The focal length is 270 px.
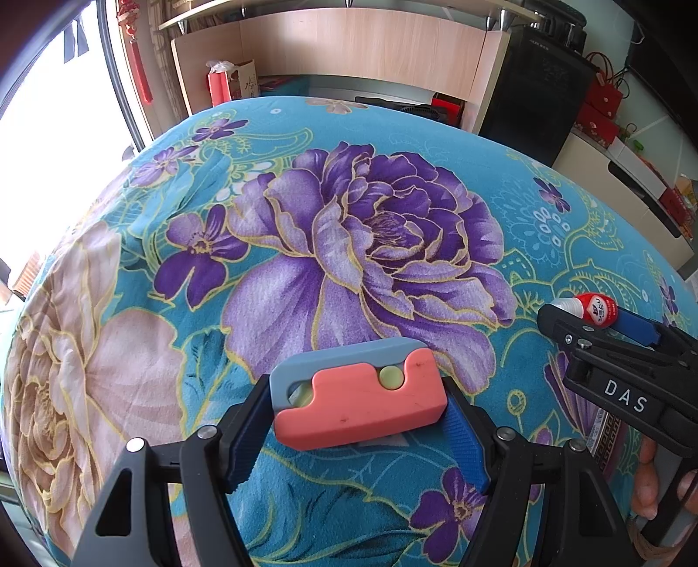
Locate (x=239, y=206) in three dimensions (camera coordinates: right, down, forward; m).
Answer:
(-0.079, -0.070, 0.163)

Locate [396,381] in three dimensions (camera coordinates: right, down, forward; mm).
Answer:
(17, 29, 103)

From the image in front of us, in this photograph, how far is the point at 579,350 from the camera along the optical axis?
9.9 cm

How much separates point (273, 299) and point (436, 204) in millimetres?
132

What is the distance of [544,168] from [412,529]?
0.347m

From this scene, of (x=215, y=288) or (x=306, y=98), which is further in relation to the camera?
(x=306, y=98)

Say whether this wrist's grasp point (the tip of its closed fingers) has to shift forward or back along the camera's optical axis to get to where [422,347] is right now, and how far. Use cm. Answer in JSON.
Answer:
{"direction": "back", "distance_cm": 2.0}

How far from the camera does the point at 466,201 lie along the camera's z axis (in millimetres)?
182

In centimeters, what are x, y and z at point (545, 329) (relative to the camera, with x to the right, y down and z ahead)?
(11.5, 1.3, 13.1)

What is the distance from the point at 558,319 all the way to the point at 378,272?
0.109 m

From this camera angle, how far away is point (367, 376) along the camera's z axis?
0.103m

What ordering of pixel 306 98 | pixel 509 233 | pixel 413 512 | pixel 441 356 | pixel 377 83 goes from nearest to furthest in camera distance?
1. pixel 413 512
2. pixel 441 356
3. pixel 509 233
4. pixel 306 98
5. pixel 377 83

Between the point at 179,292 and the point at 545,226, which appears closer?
the point at 179,292

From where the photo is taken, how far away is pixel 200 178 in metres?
0.181

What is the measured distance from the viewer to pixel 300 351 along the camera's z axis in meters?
0.125

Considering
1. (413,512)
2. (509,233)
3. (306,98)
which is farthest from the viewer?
(306,98)

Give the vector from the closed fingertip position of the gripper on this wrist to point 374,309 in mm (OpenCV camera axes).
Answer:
(11, -34, 8)

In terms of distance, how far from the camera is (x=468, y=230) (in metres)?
0.169

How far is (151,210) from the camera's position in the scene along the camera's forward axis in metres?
0.160

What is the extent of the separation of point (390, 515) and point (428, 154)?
0.867 ft

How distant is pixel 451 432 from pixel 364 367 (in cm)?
4.4

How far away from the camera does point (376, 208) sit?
17.3cm

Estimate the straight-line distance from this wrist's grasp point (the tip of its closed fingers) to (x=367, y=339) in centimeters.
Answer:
2.0

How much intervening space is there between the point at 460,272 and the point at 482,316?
0.031 meters

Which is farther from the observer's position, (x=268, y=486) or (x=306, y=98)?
(x=306, y=98)

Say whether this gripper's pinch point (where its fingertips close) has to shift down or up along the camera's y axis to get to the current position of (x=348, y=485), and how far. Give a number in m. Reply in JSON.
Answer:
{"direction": "down", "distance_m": 0.041}

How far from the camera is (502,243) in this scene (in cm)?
16.6
